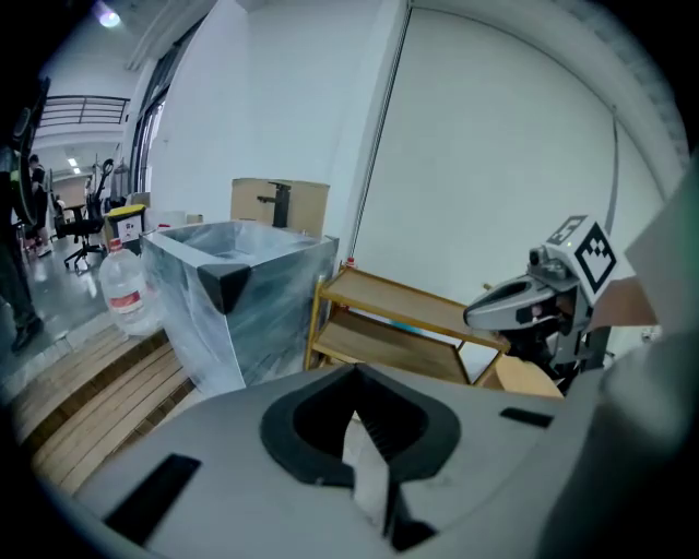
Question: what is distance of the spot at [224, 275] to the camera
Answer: ~205mm.

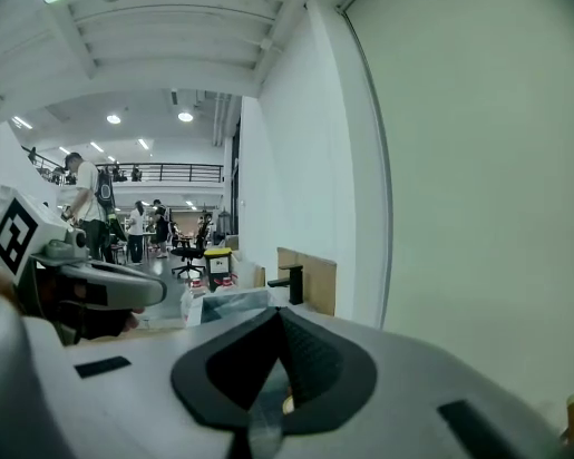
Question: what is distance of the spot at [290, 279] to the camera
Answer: ~712mm.

